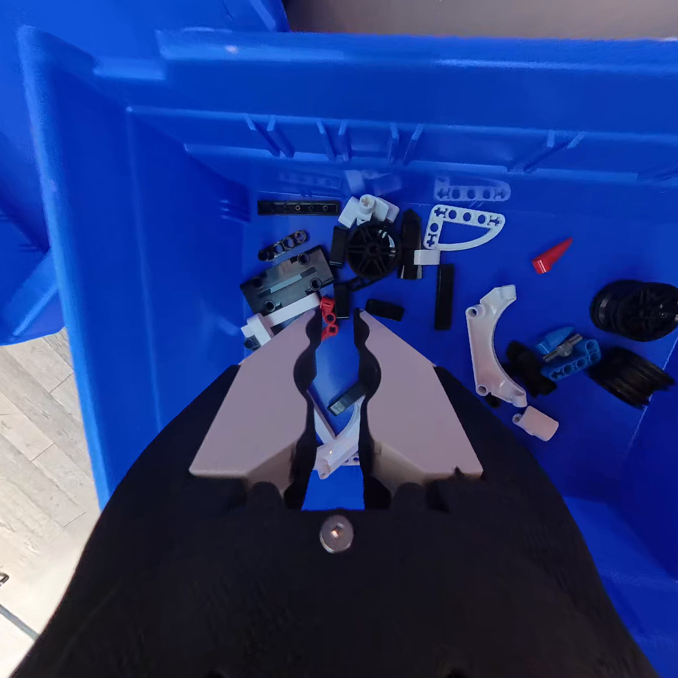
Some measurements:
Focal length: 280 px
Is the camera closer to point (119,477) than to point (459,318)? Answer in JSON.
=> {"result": true}
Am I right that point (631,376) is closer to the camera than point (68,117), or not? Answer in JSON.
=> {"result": false}
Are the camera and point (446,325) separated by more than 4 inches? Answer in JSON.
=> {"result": true}
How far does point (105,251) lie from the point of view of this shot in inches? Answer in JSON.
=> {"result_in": 3.7}
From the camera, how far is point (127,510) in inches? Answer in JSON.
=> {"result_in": 2.2}
